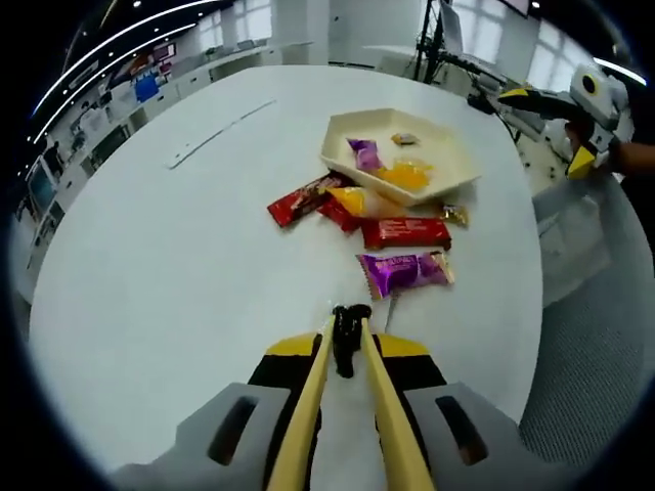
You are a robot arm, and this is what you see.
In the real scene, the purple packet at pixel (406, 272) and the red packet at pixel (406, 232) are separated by 41 millimetres, point to point.
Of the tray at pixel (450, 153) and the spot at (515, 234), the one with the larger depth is the tray at pixel (450, 153).
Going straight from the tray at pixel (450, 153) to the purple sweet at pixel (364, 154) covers 146 millimetres.
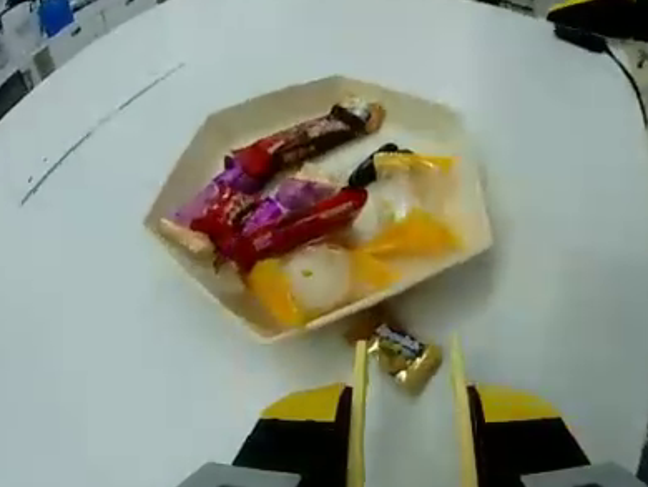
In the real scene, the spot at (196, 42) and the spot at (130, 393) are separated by 514 millimetres, point to point.
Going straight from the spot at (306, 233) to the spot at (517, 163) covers 173 millimetres.
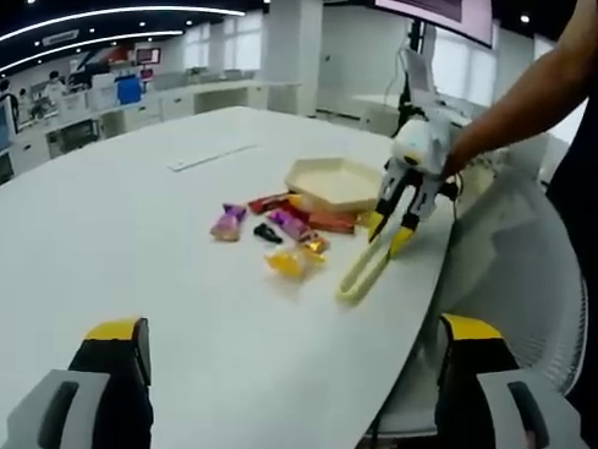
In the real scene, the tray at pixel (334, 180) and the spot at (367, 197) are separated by 92 millimetres, point to point.
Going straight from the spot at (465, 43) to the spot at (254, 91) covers 3733 millimetres.
